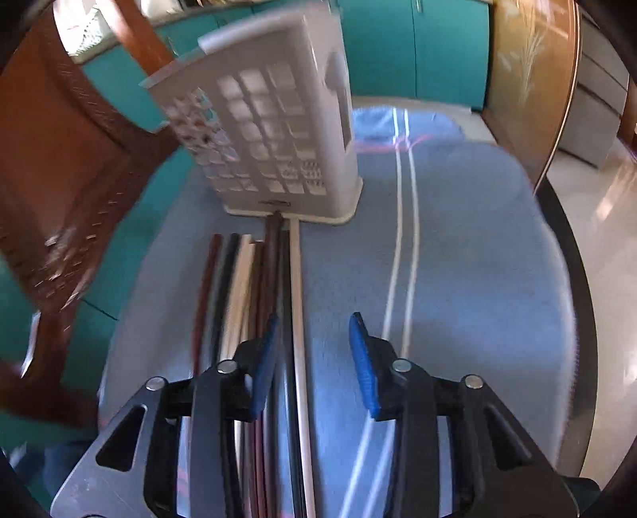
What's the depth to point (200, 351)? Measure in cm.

14.0 centimetres or so.

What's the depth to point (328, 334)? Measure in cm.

13.5 centimetres or so.

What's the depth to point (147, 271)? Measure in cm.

18.5 centimetres or so.

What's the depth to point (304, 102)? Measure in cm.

9.5 centimetres or so.

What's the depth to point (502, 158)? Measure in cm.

16.6 centimetres or so.

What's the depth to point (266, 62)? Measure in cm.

7.9 centimetres or so.

